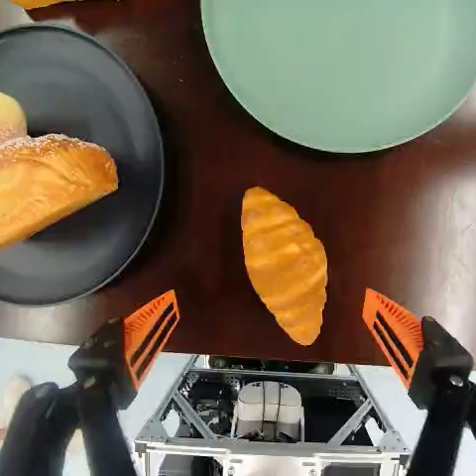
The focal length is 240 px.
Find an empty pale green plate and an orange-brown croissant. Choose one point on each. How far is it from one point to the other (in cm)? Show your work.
Empty pale green plate: at (350, 74), depth ~ 21.3 cm
Orange-brown croissant: at (285, 266), depth ~ 18.4 cm
Offset across the image ~ 18.3 cm
Depth offset = 21.3 - 18.4 = 2.9 cm
Total distance = sqrt(offset across the image**2 + depth offset**2) = sqrt(18.3**2 + 2.9**2) = 18.5 cm
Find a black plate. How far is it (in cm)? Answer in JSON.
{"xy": [42, 283], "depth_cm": 22.5}
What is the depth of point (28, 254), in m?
0.228
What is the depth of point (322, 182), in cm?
22.6
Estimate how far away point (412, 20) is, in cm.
20.9
